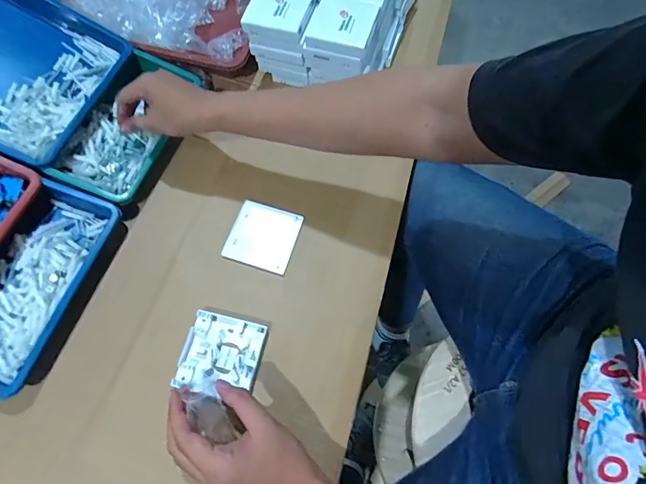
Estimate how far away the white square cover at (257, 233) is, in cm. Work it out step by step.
Edge pixels: (232, 226), (294, 247)
Physical size ≈ 8.8 cm
Apparent size = √((294 - 232)² + (247 - 226)²) = 65 px
Focal length ≈ 420 px
Depth = focal length × physical size / apparent size = 420 × 8.8 / 65 = 56.9 cm
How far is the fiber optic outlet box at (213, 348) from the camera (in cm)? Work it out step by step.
Edge pixels: (231, 315), (208, 396)
Physical size ≈ 9.7 cm
Apparent size = √((231 - 208)² + (396 - 315)²) = 84 px
Depth = focal length × physical size / apparent size = 420 × 9.7 / 84 = 48.5 cm
